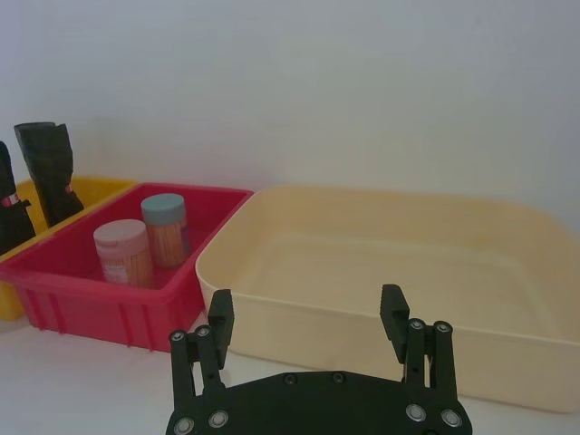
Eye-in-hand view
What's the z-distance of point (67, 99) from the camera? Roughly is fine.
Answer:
That's 21 inches.
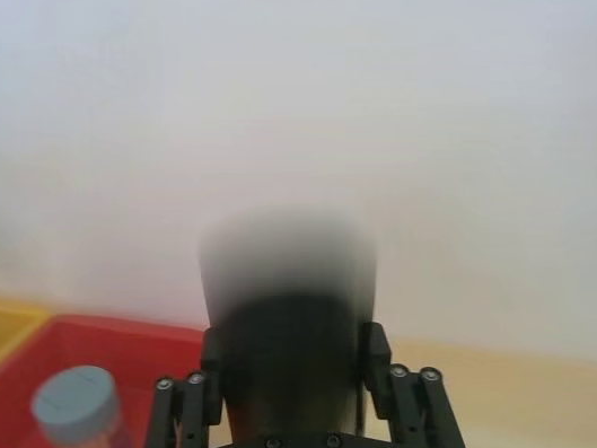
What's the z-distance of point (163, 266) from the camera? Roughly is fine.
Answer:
That's 16 inches.
